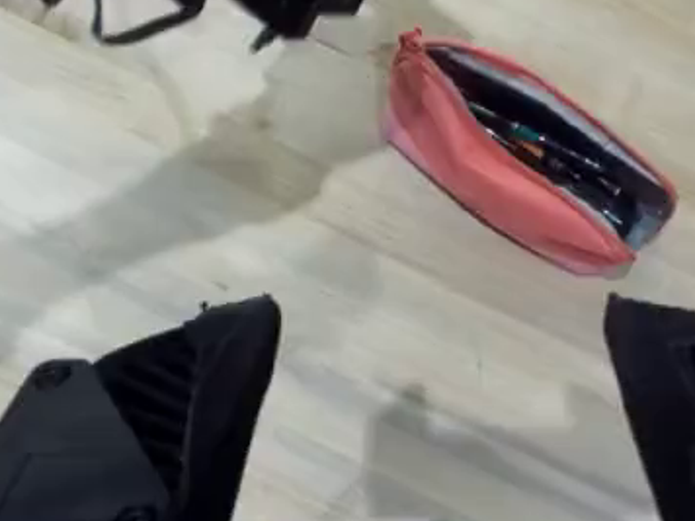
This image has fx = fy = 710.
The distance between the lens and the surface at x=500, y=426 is 521 millimeters.
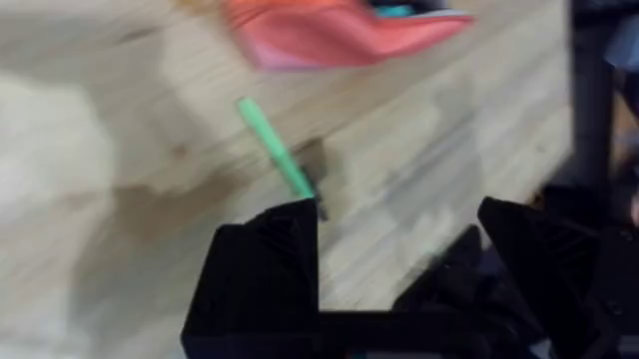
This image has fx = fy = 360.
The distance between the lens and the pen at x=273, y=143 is 318 millimeters.
